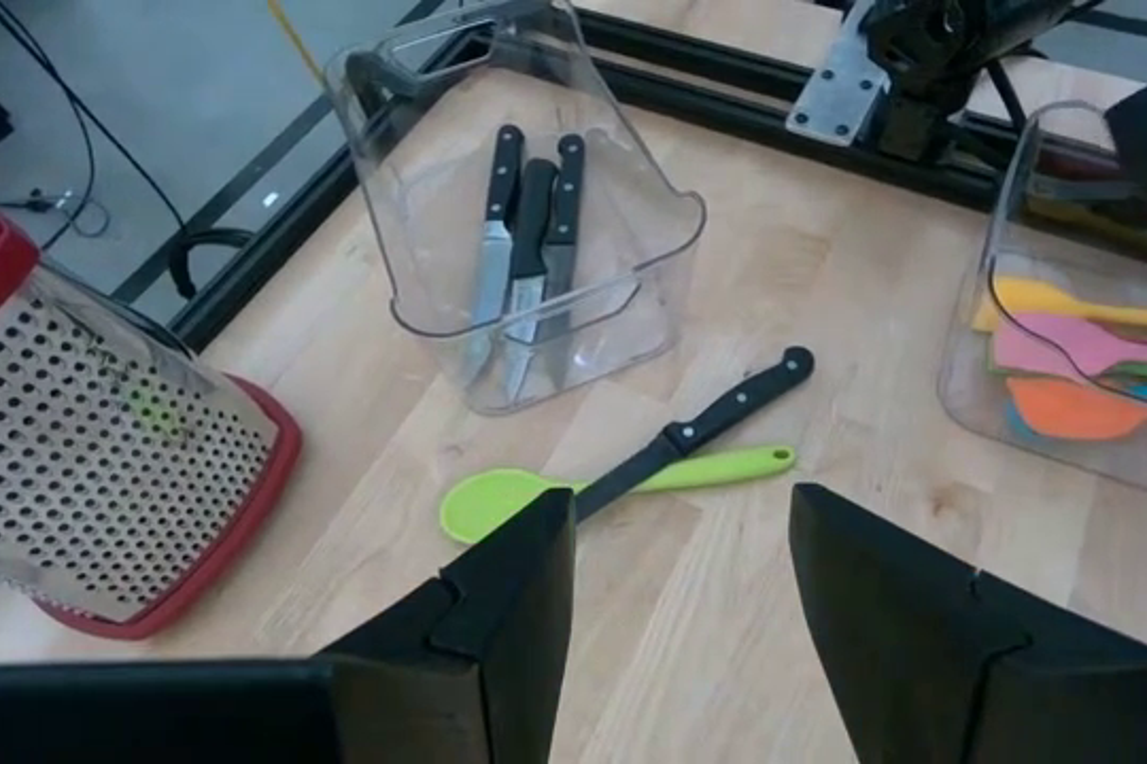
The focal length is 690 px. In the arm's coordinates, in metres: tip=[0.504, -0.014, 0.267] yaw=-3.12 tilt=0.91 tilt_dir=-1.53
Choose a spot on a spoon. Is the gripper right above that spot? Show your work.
Spoon: at (489, 504)
Spot straight below the gripper: (646, 715)
Gap right in the picture ~ -0.086 m
Gap up in the picture ~ 0.107 m
Picture right, in the arm's axes = (cos(yaw), sin(yaw)) = (cos(-3.12), sin(-3.12)) = (-1.000, -0.022)
Picture up, in the arm's axes = (-sin(yaw), cos(yaw)) = (0.022, -1.000)
Move = gap right * picture right + gap up * picture up = -0.086 * (-1.000, -0.022) + 0.107 * (0.022, -1.000) = (0.088, -0.105) m
New position = tip + move = (0.504, -0.014) + (0.088, -0.105) = (0.592, -0.119) m
Length of the move = sqrt(0.088**2 + (-0.105)**2) = 0.137 m
Lined up (within 0.02 m)? 0.137 >= 0.02, so no
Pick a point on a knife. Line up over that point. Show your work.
Knife: at (714, 421)
Spot straight below the gripper: (646, 715)
Gap right in the picture ~ 0.042 m
Gap up in the picture ~ 0.152 m
Picture right, in the arm's axes = (cos(yaw), sin(yaw)) = (cos(-3.12), sin(-3.12)) = (-1.000, -0.022)
Picture up, in the arm's axes = (-sin(yaw), cos(yaw)) = (0.022, -1.000)
Move = gap right * picture right + gap up * picture up = 0.042 * (-1.000, -0.022) + 0.152 * (0.022, -1.000) = (-0.039, -0.153) m
New position = tip + move = (0.504, -0.014) + (-0.039, -0.153) = (0.465, -0.167) m
Length of the move = sqrt((-0.039)**2 + (-0.153)**2) = 0.158 m
Lined up to begin with (within 0.02 m)? 0.158 >= 0.02, so no
